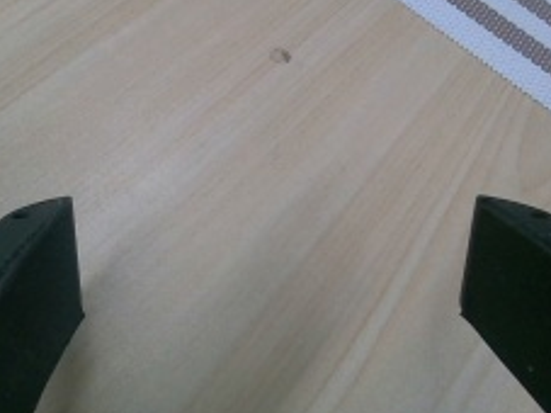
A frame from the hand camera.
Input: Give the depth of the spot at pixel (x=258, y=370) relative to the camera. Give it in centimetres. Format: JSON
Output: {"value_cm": 12.0}
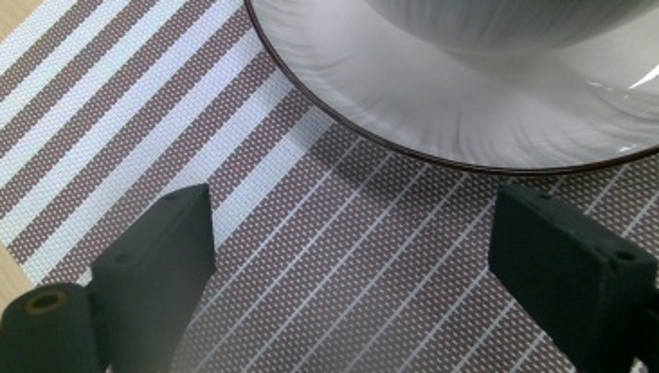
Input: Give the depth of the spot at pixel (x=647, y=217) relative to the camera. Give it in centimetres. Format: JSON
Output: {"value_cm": 13.3}
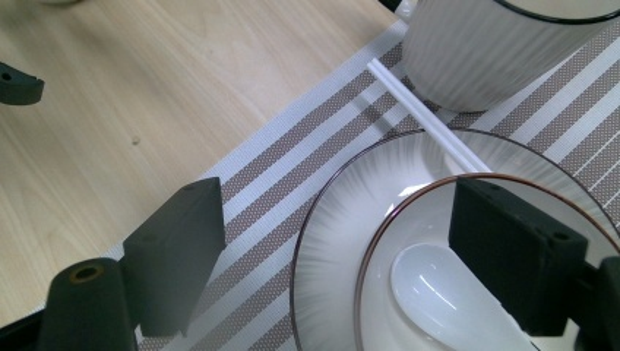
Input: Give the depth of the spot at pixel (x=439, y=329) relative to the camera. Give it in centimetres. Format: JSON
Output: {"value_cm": 15.8}
